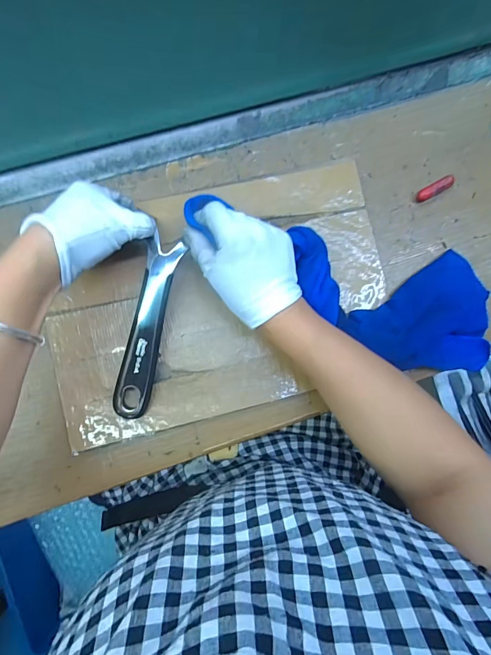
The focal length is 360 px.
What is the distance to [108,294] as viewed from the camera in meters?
0.375

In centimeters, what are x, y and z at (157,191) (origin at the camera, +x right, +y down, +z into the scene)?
(-9.8, -15.1, 39.5)

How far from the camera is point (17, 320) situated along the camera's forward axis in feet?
0.856

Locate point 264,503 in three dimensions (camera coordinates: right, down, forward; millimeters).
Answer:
(13, 122, 246)

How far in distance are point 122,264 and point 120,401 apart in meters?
0.142

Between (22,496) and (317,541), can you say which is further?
(22,496)

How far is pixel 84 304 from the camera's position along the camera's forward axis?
0.374 meters

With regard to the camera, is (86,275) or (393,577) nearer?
(393,577)

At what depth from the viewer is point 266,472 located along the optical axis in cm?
31.2

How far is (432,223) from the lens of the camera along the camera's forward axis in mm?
416

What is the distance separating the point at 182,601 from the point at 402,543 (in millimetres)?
130

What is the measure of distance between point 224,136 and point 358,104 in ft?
0.539

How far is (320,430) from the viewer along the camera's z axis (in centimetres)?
42.7

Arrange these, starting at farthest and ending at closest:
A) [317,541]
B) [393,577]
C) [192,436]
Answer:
[192,436]
[317,541]
[393,577]

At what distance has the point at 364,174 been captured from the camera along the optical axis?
0.413 meters

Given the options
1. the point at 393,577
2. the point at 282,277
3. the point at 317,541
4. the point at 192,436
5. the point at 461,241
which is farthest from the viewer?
the point at 461,241

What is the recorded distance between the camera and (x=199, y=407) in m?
0.373

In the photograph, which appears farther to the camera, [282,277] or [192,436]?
[192,436]

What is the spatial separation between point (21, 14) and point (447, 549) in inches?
25.65

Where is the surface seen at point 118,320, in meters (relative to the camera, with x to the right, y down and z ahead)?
(-0.135, -0.007, 0.376)

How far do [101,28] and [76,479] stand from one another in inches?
20.45

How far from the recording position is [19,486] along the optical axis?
35.9 cm

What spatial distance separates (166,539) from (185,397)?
157 millimetres
